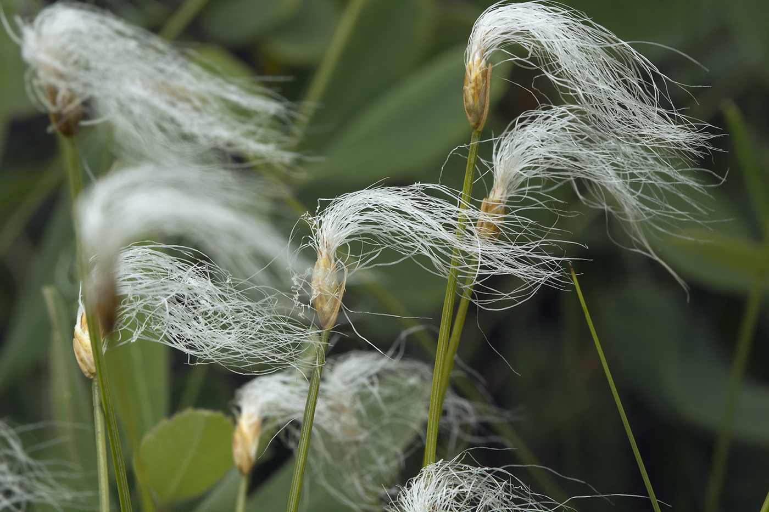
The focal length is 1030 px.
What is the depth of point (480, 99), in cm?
7.8
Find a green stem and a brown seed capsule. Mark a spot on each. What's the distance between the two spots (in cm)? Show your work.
Green stem: at (447, 313), depth ≈ 7.6 cm
Brown seed capsule: at (327, 289), depth ≈ 7.4 cm
Gap across the image ≈ 0.9 cm
Depth gap = 7.6 - 7.4 = 0.2 cm
Distance = √(gap across the image² + depth gap²) = √(0.9² + 0.2²) = 0.9 cm
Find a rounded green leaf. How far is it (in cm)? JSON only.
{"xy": [187, 454], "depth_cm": 9.6}
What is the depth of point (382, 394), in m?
0.112
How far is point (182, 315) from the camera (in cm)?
8.4
